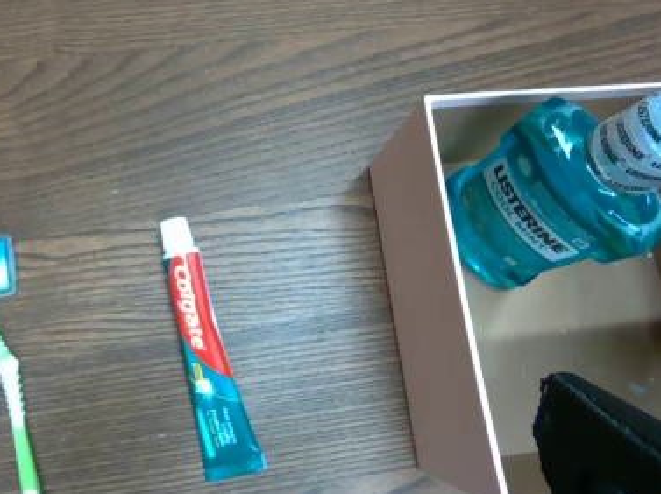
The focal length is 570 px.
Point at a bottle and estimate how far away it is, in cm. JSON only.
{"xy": [554, 204], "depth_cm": 24.8}
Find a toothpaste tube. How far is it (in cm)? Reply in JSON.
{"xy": [232, 452], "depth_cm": 30.4}
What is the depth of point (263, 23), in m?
0.400
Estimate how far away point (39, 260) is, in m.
0.337
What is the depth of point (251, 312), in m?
0.338
